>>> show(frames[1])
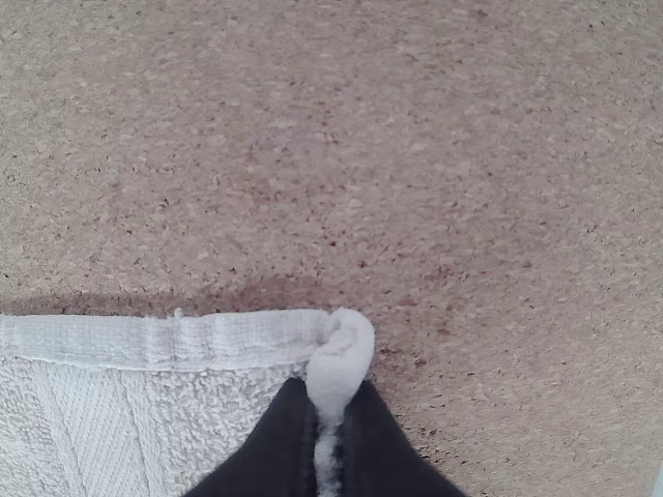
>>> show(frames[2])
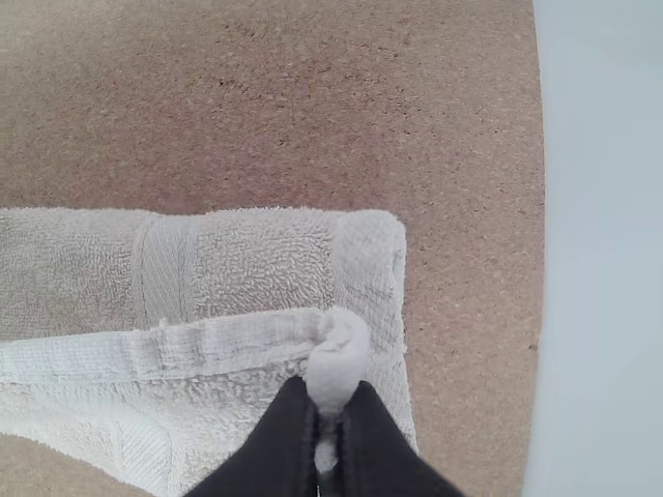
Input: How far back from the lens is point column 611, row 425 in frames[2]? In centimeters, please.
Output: ~21.2 cm.
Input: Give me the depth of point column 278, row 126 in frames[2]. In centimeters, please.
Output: ~21.4 cm.
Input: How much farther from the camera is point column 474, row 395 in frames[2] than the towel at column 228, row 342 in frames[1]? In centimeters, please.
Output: 11.2 cm.
